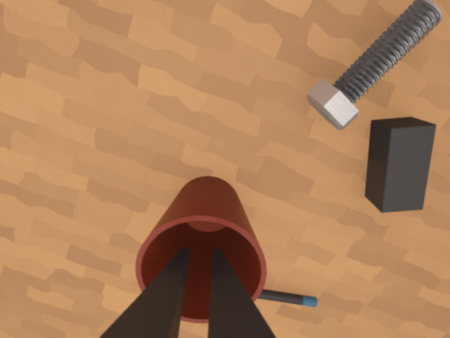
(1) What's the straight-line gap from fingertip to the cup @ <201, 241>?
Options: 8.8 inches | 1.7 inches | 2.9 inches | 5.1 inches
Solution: 2.9 inches
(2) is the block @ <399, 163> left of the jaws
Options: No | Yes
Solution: No
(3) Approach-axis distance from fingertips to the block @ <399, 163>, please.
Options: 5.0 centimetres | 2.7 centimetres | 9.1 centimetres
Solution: 5.0 centimetres
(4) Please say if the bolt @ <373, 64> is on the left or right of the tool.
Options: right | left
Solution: right
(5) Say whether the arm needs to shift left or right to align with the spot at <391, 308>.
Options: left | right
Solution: right
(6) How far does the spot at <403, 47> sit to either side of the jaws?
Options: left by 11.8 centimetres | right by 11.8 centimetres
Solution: right by 11.8 centimetres
